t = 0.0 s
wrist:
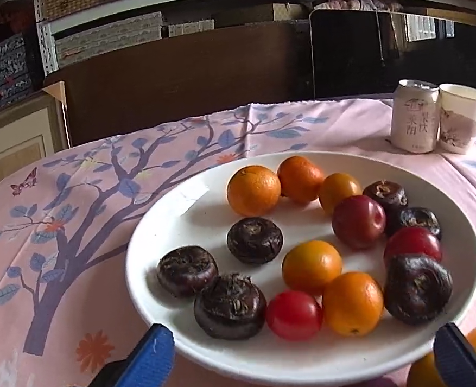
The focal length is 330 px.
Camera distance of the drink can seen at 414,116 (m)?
about 0.367 metres
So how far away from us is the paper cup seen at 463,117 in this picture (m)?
about 0.347 metres
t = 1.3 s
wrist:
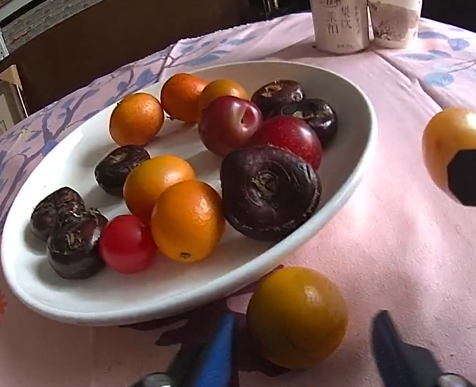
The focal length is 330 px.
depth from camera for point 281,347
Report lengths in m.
about 0.101 metres
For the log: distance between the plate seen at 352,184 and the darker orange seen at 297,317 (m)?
about 0.059 metres
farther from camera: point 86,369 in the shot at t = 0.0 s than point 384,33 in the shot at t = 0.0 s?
no
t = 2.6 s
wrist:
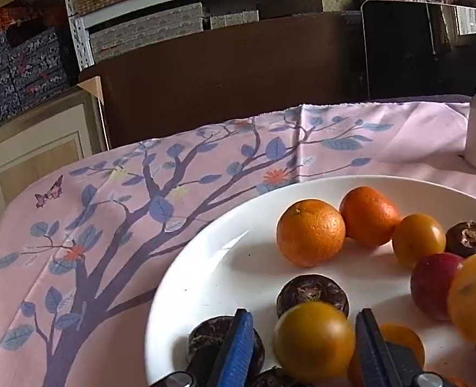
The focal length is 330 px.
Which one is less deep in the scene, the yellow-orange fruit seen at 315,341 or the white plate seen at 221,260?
the yellow-orange fruit
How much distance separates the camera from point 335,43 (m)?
about 0.973 metres
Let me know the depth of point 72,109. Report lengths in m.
about 0.999 metres
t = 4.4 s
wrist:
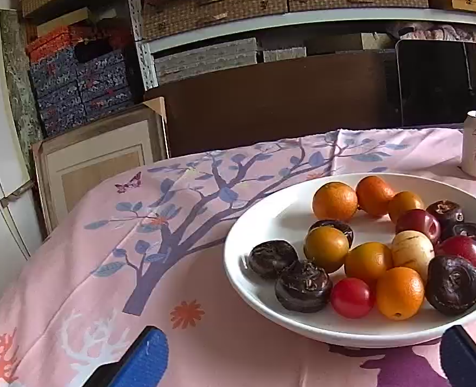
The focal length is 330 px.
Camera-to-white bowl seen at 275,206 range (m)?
about 0.360 metres
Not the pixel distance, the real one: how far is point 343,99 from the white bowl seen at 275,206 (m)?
about 0.912 metres
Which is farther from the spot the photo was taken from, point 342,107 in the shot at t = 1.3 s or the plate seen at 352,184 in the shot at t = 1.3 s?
point 342,107 in the shot at t = 1.3 s
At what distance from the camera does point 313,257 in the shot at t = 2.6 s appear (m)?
about 0.209 metres
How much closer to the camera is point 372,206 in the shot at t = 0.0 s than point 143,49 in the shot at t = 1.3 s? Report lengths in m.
0.794 metres
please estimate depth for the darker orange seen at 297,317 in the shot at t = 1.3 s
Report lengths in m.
about 0.100 metres
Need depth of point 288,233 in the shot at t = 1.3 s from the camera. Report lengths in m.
about 0.140 metres
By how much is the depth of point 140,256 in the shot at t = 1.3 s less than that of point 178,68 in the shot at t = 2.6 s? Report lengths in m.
0.870 metres
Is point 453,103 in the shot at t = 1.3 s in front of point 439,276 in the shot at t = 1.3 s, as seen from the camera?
no
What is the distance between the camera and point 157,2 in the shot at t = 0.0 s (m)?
about 0.980 metres
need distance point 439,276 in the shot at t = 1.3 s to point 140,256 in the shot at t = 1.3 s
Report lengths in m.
about 0.138 metres
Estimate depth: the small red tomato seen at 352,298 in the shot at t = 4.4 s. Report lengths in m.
about 0.206 metres
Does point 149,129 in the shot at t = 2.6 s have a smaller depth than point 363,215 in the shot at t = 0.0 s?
no
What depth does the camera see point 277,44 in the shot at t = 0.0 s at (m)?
about 1.077 metres
